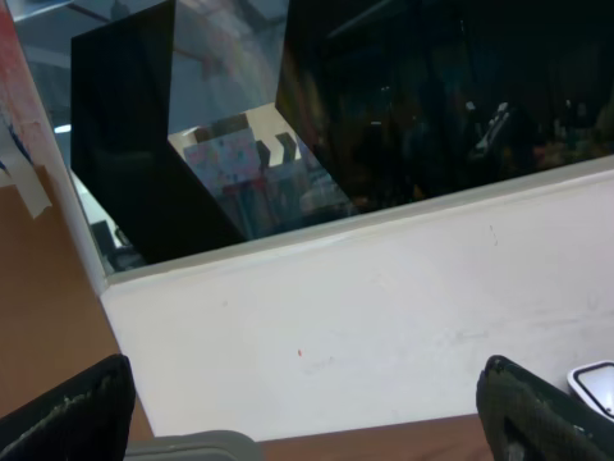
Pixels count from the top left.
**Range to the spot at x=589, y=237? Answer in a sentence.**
The depth is 63.7 cm.

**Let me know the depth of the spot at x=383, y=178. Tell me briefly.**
Approximately 70.9 cm.

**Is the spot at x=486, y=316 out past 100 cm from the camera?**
no

